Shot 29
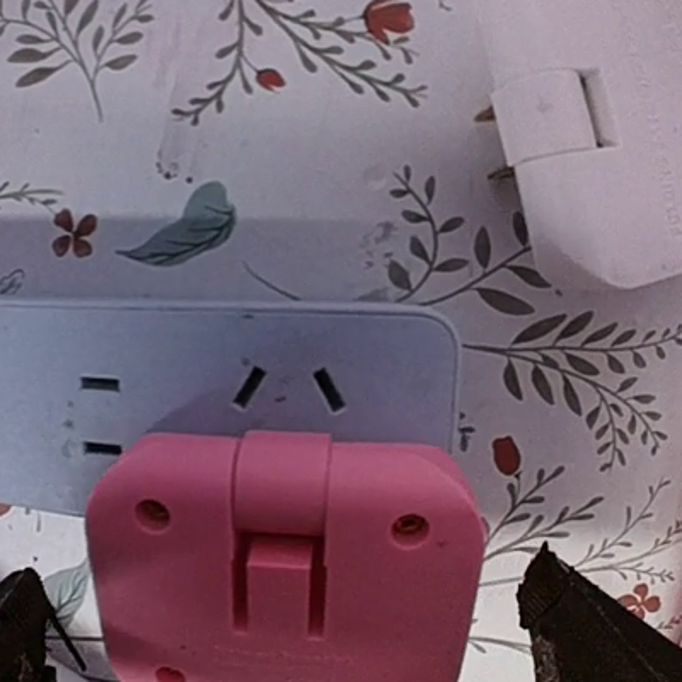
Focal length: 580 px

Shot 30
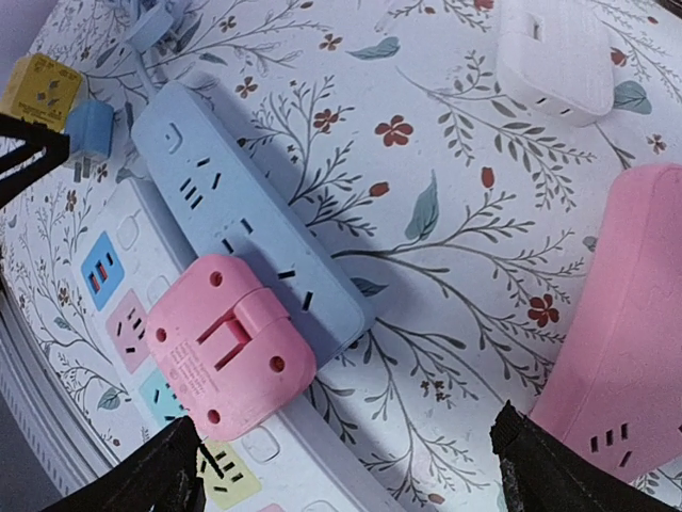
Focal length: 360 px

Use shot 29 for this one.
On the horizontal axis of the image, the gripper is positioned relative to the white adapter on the left.
